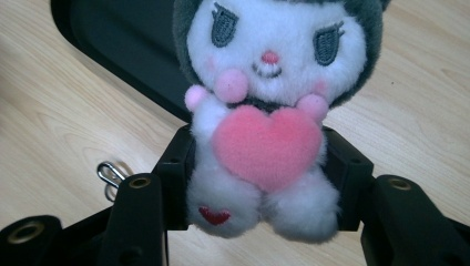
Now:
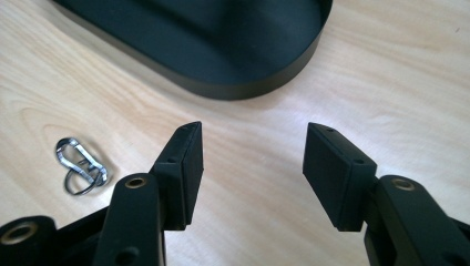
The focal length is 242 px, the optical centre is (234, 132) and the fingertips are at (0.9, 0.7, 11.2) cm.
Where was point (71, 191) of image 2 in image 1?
[110, 198]
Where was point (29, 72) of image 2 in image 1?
[66, 104]
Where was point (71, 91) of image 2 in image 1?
[101, 121]
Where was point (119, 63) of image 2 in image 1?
[136, 99]
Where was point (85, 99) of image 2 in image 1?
[113, 128]
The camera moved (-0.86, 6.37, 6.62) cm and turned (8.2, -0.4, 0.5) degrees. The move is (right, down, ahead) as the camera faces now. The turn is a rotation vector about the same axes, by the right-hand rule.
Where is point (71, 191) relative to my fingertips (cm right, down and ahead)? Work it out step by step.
Match in image 1: (110, 198)
Lens distortion: small
Without the rotation = (110, 198) rotated by (-8.2, 0.4, -0.5) degrees = (107, 238)
Shift in y = 238 − 191 = 47 px
Pixels from centre = 238 − 132 = 106 px
Depth = (focal length × move down − pixels from centre × move ahead) ÷ shift = (242 × 6.37 − 106 × 6.62) ÷ 47 = (1541.54 − 701.72) ÷ 47 = 839.82 ÷ 47 = 17.9 cm
Right of the camera = (x − centre x) × depth ÷ focal length = (71 − 234) × 17.9 ÷ 242 = -12.1 cm
Down from the camera = (y − centre y) × depth ÷ focal length = (191 − 132) × 17.9 ÷ 242 = 4.4 cm
From the fingertips = (right, down, depth) − fingertips = (-12.1, 4.4, 17.9) − (0.9, 0.7, 11.2) = (-13.0, 3.7, 6.7) cm
Would closing now pinch that exact spot? no
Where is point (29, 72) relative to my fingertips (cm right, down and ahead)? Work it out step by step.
Match in image 1: (66, 104)
Lens distortion: small
Without the rotation = (66, 104) rotated by (-8.2, 0.4, -0.5) degrees = (69, 140)
Shift in y = 140 − 72 = 68 px
Pixels from centre = 140 − 132 = 8 px
Depth = (focal length × move down − pixels from centre × move ahead) ÷ shift = (242 × 6.37 − 8 × 6.62) ÷ 68 = (1541.54 − 52.96) ÷ 68 = 1488.58 ÷ 68 = 21.9 cm
Right of the camera ≈ -18.8 cm
Down from the camera ≈ -5.5 cm
From the fingertips = (right, down, depth) − fingertips = (-18.8, -5.5, 21.9) − (0.9, 0.7, 11.2) = (-19.7, -6.2, 10.7) cm
Would closing now pinch that exact spot? no
